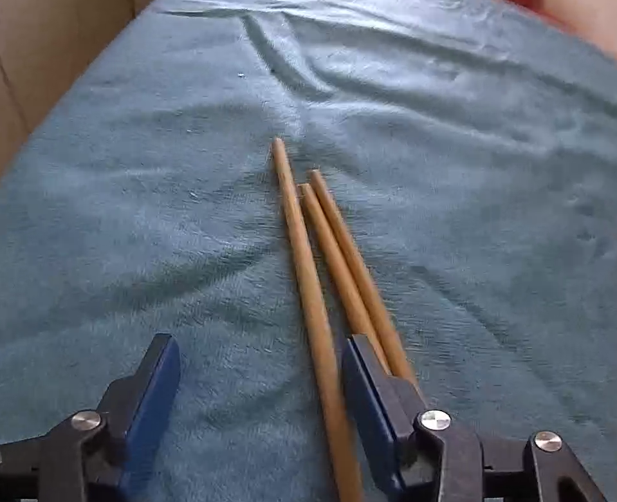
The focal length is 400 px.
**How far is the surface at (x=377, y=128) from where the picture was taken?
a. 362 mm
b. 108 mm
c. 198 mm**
c.

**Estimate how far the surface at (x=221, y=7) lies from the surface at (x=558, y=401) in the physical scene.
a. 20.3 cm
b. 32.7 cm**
b.

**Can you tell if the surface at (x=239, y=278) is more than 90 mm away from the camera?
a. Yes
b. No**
a.

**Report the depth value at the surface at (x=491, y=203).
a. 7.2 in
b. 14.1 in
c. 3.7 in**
a.

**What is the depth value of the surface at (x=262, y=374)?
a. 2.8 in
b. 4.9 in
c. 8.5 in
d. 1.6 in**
b.

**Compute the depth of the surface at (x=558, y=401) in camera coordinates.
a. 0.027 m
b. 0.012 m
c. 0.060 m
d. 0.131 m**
d.

